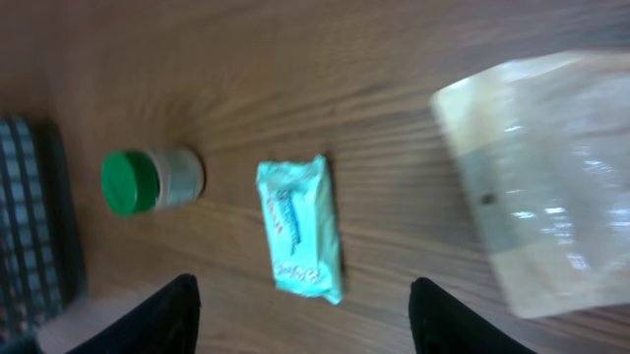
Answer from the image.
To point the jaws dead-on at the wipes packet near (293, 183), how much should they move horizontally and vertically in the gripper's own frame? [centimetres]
left 1.7 centimeters, down 5.0 centimeters
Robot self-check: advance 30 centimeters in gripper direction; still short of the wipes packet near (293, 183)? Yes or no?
no
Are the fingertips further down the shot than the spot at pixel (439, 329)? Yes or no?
no
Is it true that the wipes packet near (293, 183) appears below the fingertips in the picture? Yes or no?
no
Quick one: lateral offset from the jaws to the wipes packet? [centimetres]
left 1.7 centimeters
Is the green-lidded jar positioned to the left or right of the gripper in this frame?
left
